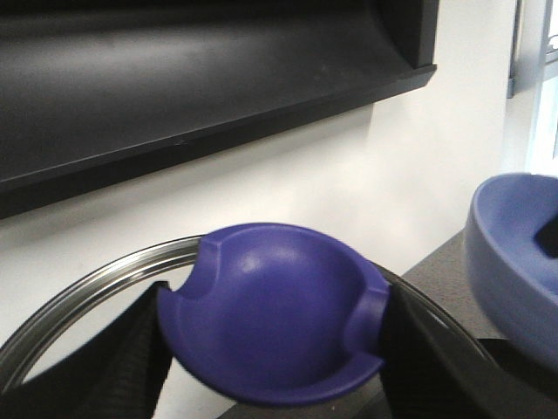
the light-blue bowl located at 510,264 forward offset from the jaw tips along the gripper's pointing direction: 12 cm
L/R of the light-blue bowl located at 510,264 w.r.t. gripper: right
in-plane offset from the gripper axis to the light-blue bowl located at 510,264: 13 cm right and 5 cm down
